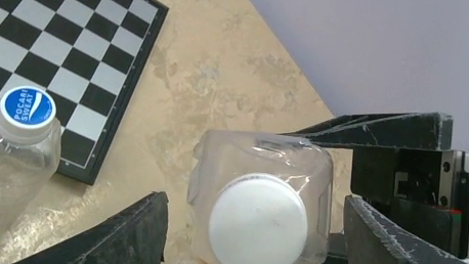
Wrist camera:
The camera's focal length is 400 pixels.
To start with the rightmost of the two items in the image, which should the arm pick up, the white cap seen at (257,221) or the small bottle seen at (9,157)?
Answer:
the white cap
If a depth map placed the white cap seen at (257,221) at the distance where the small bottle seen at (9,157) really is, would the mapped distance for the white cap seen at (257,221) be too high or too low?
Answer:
too high
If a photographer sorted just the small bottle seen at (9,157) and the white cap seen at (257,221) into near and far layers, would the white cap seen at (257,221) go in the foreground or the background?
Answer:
the foreground
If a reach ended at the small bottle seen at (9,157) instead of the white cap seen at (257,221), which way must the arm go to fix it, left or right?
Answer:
right
